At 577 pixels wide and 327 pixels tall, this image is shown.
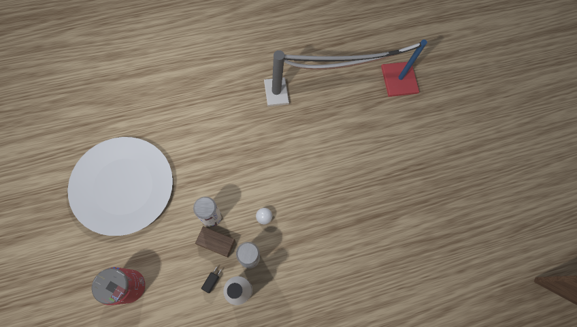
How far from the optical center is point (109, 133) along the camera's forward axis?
3.649 ft

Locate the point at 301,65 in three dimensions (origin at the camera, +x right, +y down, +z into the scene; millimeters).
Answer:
(34, -253, 1048)

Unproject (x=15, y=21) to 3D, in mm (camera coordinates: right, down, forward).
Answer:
(-809, -420, 1196)

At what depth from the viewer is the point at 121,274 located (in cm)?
87.5

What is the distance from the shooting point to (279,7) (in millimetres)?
1268

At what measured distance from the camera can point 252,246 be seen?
914 mm

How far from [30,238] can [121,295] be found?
343 millimetres

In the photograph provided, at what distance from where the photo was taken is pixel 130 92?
3.779 feet

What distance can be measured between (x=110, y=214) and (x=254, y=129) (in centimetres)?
43.8

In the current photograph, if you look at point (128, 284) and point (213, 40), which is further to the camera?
point (213, 40)

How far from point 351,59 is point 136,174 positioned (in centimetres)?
64.4

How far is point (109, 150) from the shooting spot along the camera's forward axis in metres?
1.084

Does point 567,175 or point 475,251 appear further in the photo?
point 567,175

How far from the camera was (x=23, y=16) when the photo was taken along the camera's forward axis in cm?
120.2

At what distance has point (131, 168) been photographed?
108.3cm

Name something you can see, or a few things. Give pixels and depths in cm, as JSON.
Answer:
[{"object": "block", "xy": [215, 242], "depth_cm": 100.6}, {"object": "ball", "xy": [264, 216], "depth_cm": 102.8}, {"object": "charger", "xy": [210, 282], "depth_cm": 98.7}, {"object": "can", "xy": [207, 211], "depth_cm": 93.2}]

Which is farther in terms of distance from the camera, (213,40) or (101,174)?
(213,40)

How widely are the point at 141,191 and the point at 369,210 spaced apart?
0.610 m
